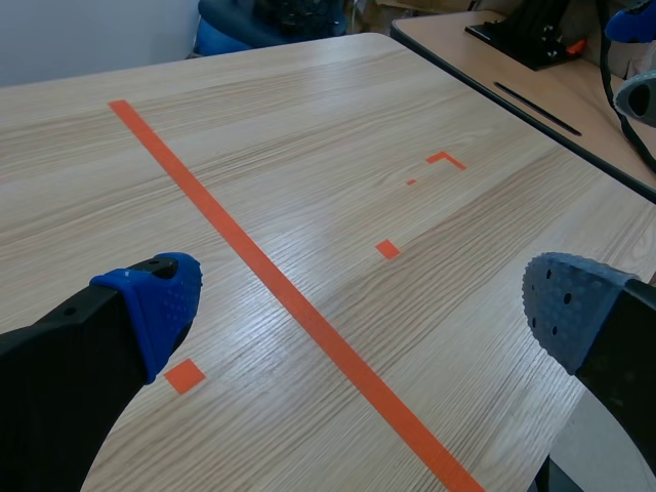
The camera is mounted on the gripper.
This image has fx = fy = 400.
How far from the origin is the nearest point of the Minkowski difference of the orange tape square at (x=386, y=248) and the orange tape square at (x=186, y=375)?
about 19.8 cm
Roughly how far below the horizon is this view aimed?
about 47 degrees
